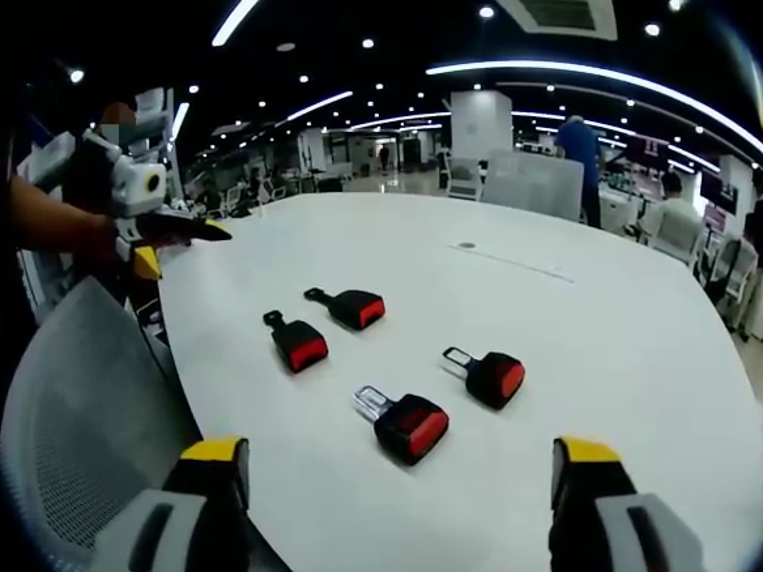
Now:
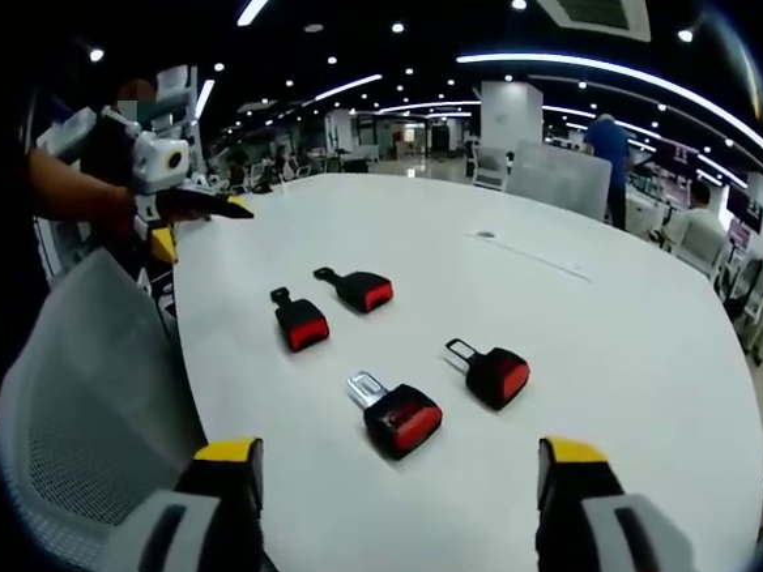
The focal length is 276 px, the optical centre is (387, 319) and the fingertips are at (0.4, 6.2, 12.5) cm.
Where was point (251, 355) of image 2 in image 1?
[252, 379]
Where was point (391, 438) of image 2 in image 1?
[403, 445]
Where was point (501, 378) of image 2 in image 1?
[499, 379]
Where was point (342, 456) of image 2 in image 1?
[355, 467]
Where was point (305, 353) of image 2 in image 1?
[305, 373]
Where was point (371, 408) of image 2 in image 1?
[380, 419]
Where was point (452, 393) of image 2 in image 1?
[454, 399]
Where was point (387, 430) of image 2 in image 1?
[398, 439]
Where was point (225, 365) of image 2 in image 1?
[226, 389]
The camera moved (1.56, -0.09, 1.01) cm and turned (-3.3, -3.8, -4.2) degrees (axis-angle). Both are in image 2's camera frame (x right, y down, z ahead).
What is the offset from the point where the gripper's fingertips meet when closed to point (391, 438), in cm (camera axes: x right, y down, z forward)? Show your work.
Same point in image 1: (403, 445)
Lens distortion: small
With the camera's turn undone = (403, 445) rotated by (3.3, 3.8, 4.2) degrees = (412, 428)
Disparity in x = 412 - 391 = 21 px
Pixels from centre = 412 - 387 = 25 px
Depth = (focal length * move right - pixels from centre * move ahead) / disparity = (276 * 1.56 - 25 * 1.01) / 21 = (430.56 - 25.25) / 21 = 405.31 / 21 = 19.3 cm
Right of the camera: about 0.3 cm
Down from the camera: about 8.8 cm
From the fingertips = (right, down, depth) - fingertips = (0.3, 8.8, 19.3) - (0.4, 6.2, 12.5) = (-0.1, 2.6, 6.8) cm
Would the fingertips close on that exact spot? no
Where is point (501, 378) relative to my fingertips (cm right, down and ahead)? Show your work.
Same point in image 1: (499, 379)
Lens distortion: too large to triangulate
Depth: about 21.0 cm
Right of the camera: about 9.3 cm
Down from the camera: about 4.8 cm
From the fingertips = (right, down, depth) - fingertips = (9.3, 4.8, 21.0) - (0.4, 6.2, 12.5) = (8.9, -1.4, 8.5) cm
Would the fingertips close on that exact spot? no
